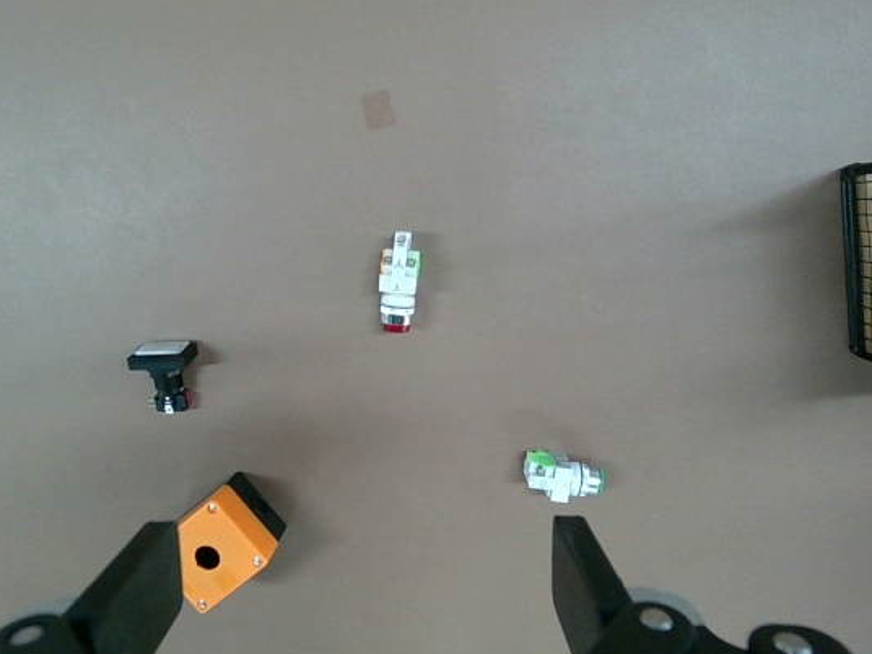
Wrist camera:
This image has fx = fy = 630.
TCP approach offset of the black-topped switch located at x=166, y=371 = 37.0 cm
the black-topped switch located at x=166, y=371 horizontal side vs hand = left
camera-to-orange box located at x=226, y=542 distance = 51.5 cm
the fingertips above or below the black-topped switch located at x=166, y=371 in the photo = below
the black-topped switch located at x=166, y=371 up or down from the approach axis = down
